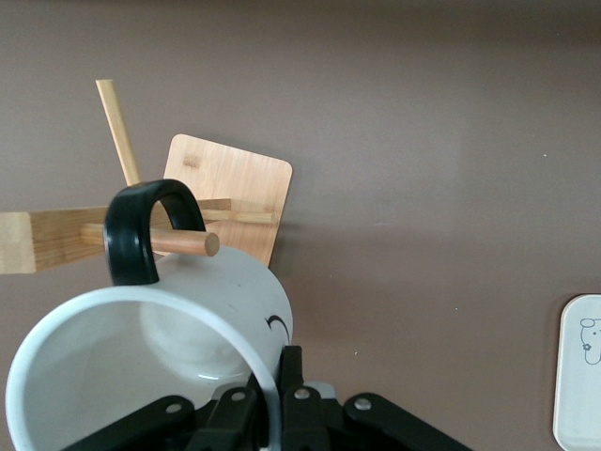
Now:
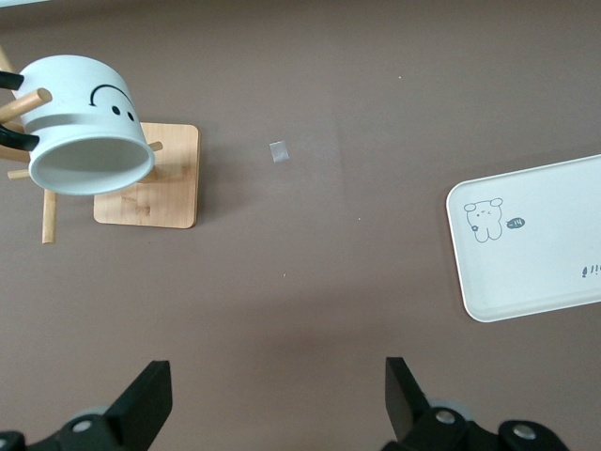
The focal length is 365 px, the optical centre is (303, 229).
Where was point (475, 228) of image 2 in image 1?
[587, 347]
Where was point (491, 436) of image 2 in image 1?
on the gripper
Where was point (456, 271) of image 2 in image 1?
[552, 388]
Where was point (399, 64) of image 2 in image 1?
[548, 139]
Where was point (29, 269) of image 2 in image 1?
[64, 286]
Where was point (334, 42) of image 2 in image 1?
[477, 96]
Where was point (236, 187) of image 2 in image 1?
[322, 244]
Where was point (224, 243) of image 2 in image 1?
[295, 305]
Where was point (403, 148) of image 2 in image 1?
[527, 240]
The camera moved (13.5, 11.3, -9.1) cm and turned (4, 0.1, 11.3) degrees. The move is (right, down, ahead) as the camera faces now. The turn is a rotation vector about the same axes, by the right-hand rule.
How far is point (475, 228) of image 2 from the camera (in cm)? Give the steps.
Match in image 1: (587, 347)
Lens distortion: small
Without the rotation = (587, 347) rotated by (-4, -0.1, -11.3) degrees = (612, 316)
Parallax in x = 612 - 475 = 137 px
Pixels from centre = 612 - 303 = 309 px
Depth = (focal length * move right - pixels from centre * move ahead) / parallax = (365 * 13.5 - 309 * (-9.1)) / 137 = (4927.5 - (-2811.9)) / 137 = 7739.4 / 137 = 56.5 cm
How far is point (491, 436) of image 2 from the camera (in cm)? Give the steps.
Match in image 1: it moves with the camera, so can't triangulate
Estimated depth: about 10.3 cm
